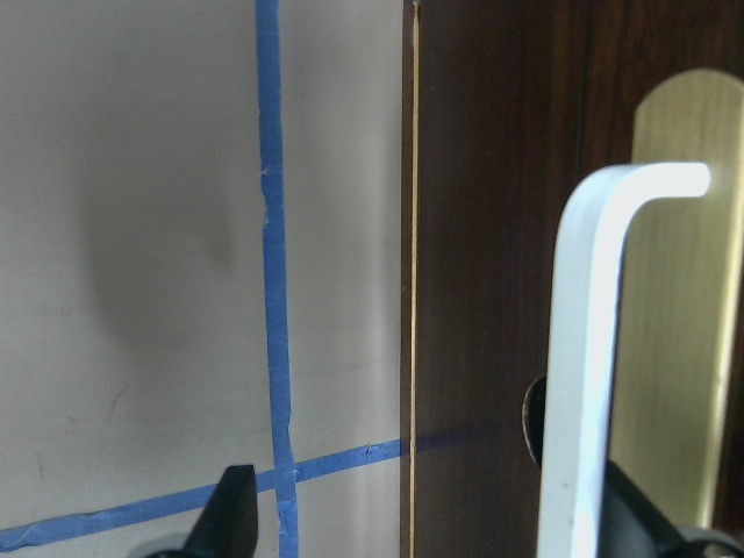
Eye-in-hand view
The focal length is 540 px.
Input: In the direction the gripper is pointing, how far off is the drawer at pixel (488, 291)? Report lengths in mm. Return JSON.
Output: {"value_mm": 54}
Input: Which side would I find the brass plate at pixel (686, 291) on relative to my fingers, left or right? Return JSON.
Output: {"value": "right"}
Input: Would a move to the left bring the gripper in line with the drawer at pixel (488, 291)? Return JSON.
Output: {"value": false}
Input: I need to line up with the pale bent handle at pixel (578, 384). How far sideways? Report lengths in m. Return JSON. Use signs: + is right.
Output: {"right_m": 0.032}
